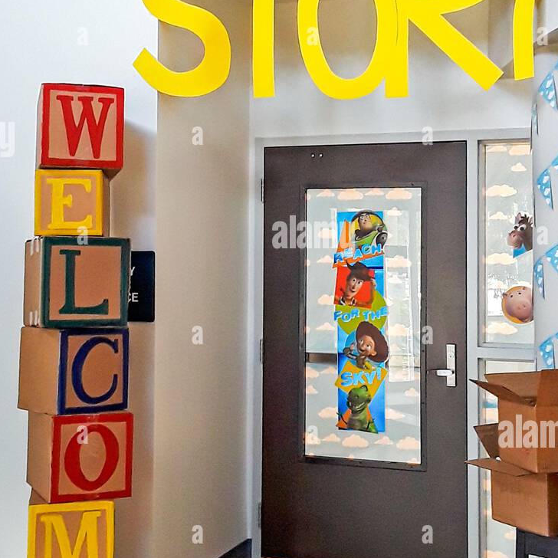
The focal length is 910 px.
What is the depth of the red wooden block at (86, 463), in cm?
302.7
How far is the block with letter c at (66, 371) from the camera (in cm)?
304.1
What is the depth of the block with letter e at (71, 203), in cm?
308.2
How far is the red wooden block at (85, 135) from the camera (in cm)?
310.4
